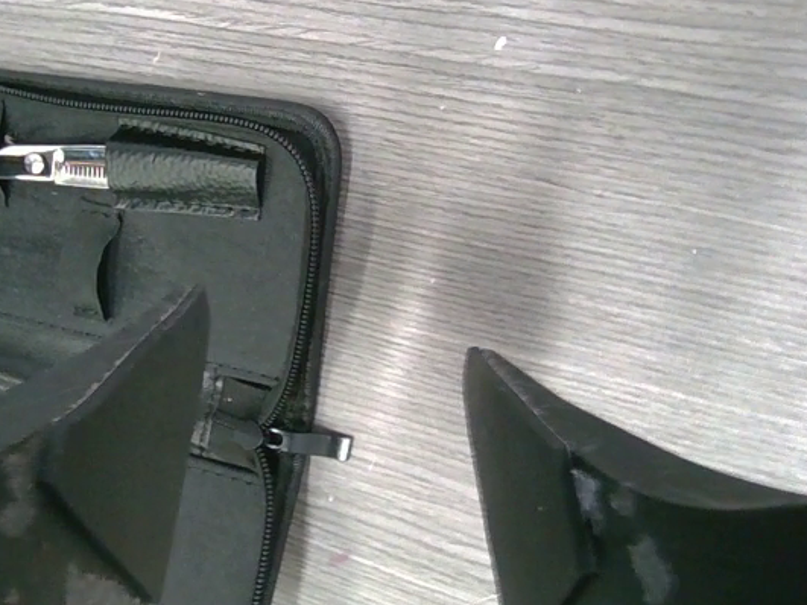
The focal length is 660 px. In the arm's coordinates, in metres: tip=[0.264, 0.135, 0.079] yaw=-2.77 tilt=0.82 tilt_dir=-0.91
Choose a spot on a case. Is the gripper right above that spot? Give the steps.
Case: pixel (163, 245)
Spot straight below the gripper: (391, 317)
Error right in the picture ≈ -0.078 m
Error up in the picture ≈ 0.022 m
Picture right, in the arm's axes = (cos(yaw), sin(yaw)) = (cos(-2.77), sin(-2.77)) = (-0.932, -0.363)
Picture up, in the arm's axes = (-sin(yaw), cos(yaw)) = (0.363, -0.932)
Move = error right × picture right + error up × picture up = -0.078 × (-0.932, -0.363) + 0.022 × (0.363, -0.932) = (0.081, 0.008) m
New position = tip + move = (0.264, 0.135) + (0.081, 0.008) = (0.345, 0.143) m
Distance to move = √(0.081² + 0.008²) = 0.081 m
Lined up (within 0.02 m)? 0.081 ≥ 0.02, so no
